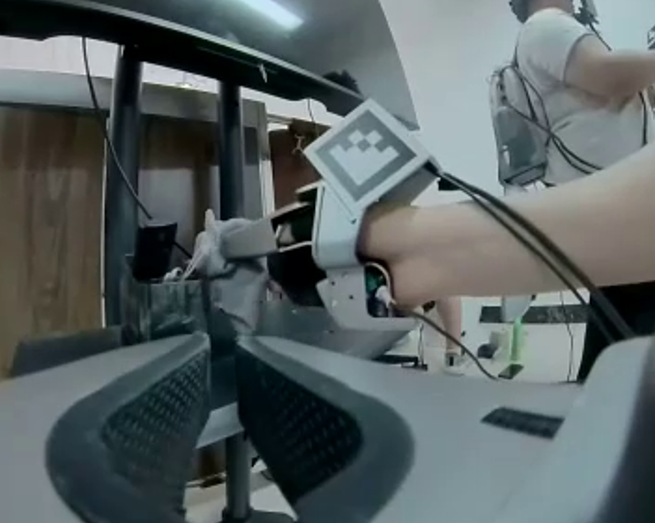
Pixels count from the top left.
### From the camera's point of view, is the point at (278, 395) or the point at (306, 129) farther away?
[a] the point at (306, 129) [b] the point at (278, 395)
[a] the point at (306, 129)

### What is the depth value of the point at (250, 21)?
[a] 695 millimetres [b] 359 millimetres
[b] 359 millimetres

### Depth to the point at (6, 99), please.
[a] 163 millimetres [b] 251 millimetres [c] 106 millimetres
[b] 251 millimetres

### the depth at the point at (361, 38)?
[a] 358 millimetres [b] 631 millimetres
[b] 631 millimetres

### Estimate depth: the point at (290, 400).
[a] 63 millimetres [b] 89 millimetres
[b] 89 millimetres

